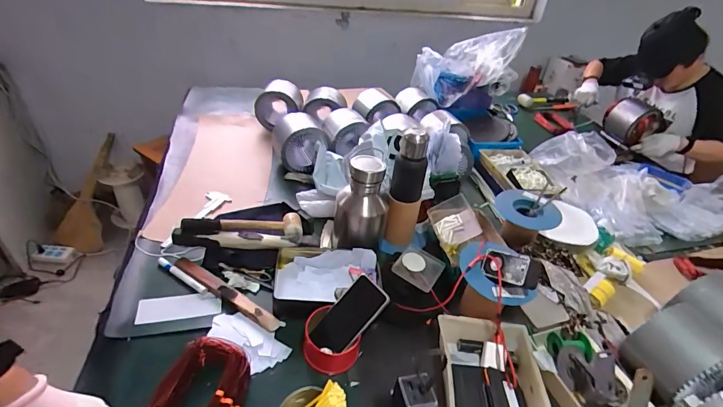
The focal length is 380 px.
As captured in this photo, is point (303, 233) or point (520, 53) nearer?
point (303, 233)

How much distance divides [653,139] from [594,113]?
0.977ft

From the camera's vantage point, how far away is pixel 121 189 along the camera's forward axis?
2025 millimetres

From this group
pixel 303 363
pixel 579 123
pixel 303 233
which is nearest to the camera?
pixel 303 363

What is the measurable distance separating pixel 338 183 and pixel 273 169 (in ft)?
0.923

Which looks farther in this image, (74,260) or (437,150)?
(74,260)

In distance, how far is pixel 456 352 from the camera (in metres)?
0.756

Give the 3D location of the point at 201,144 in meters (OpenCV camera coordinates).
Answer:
(-0.569, -0.210, 1.349)

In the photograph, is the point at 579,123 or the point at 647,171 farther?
the point at 579,123

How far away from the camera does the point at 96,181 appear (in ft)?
6.683

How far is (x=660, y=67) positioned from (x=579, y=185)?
0.631m

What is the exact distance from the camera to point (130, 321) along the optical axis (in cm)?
74.7

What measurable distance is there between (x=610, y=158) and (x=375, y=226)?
0.854m

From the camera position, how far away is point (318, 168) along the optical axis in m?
1.029

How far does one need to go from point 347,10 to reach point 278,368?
1665 mm

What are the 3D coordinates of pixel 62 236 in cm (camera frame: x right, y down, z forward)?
(-163.9, 18.3, 208.4)

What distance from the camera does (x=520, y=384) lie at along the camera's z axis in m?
0.687

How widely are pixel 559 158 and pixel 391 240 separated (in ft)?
2.081

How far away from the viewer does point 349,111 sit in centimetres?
123.2

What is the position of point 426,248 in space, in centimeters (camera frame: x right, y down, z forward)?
(15.8, 11.1, 93.2)

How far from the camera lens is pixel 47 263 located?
180.6 centimetres

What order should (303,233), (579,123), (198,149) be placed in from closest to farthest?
(303,233) < (198,149) < (579,123)

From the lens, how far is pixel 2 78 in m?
1.831
